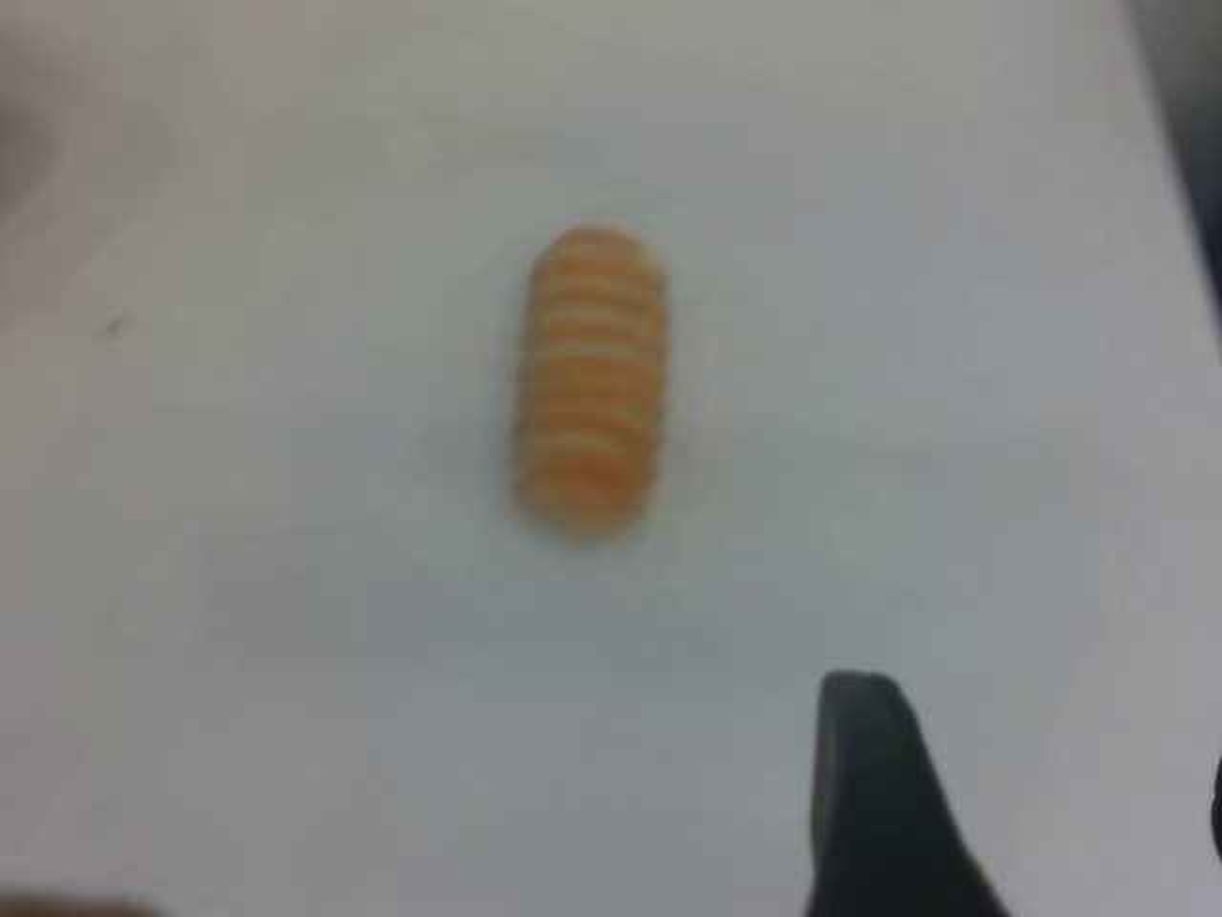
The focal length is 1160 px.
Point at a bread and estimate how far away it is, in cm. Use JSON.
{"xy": [592, 377], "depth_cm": 46.6}
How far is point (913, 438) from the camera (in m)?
0.51
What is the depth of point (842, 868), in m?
0.09
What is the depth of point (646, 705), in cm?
43.9
